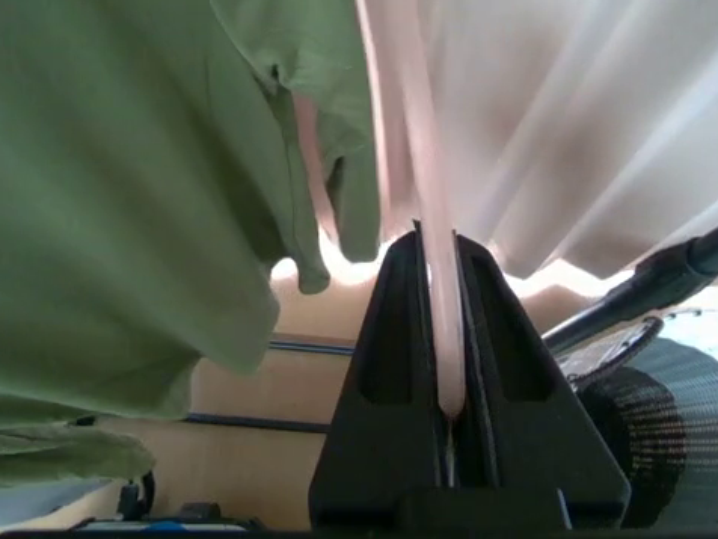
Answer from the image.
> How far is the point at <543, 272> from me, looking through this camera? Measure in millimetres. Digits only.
1051
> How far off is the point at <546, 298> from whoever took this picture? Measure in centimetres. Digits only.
105.7
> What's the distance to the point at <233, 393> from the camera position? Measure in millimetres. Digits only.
951
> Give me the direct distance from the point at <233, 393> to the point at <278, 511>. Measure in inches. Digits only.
9.0
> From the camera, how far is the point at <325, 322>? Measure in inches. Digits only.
38.7
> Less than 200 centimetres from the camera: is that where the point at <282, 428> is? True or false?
true
